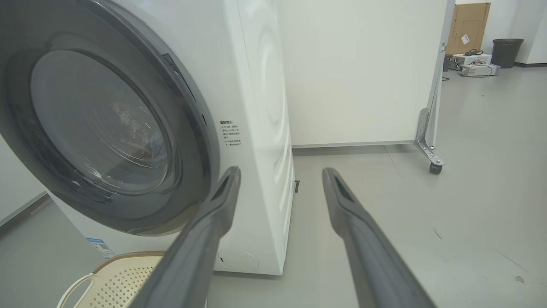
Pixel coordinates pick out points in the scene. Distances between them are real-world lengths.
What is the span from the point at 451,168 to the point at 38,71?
1.249 m

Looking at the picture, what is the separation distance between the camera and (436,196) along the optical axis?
0.723m

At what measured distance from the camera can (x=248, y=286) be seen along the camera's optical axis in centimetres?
54.4

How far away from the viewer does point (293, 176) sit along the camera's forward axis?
802 mm

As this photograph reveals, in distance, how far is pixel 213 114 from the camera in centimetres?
32.0

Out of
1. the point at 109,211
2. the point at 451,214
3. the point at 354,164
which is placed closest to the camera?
the point at 109,211

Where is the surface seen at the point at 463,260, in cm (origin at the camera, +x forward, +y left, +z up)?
(52.4, -50.2, -28.5)

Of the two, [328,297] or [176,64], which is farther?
[328,297]

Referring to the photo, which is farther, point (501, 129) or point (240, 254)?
point (501, 129)

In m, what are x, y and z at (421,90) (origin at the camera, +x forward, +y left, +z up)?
(0.811, -0.589, 0.236)

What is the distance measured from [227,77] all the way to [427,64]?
0.825m

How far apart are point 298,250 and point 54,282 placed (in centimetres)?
76.5

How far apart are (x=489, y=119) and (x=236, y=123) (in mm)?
1528

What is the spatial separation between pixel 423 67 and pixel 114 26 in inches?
36.63

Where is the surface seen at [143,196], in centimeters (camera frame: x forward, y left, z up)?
(43.1, 26.1, -9.3)

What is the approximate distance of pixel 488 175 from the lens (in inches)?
30.17

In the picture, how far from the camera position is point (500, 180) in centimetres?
73.5

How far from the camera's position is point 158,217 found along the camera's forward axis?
1.428ft

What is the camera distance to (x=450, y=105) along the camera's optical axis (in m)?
1.348

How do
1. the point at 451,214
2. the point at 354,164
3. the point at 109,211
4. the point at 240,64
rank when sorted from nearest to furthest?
the point at 240,64, the point at 109,211, the point at 451,214, the point at 354,164

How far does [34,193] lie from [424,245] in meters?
1.657

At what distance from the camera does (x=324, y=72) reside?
0.815 metres
